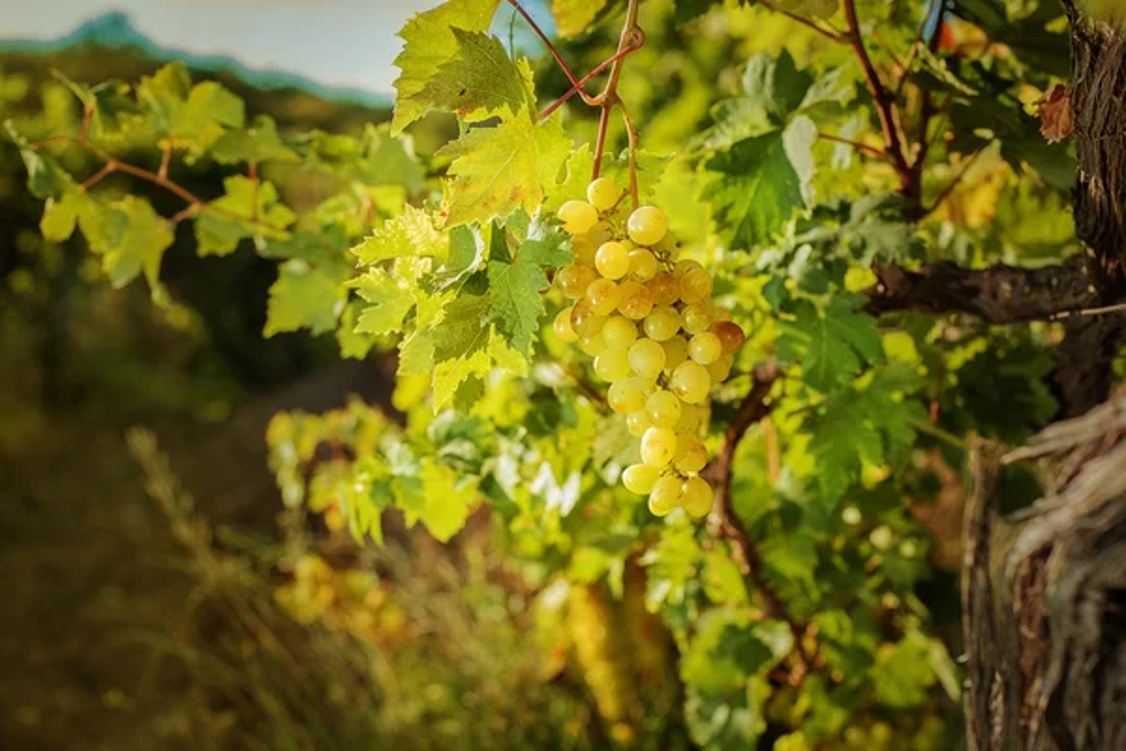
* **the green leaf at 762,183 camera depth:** 27.2 inches
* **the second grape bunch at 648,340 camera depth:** 21.8 inches
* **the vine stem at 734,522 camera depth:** 34.4 inches
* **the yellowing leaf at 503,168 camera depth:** 21.0 inches
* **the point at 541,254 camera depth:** 20.9 inches
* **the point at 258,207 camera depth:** 32.9 inches
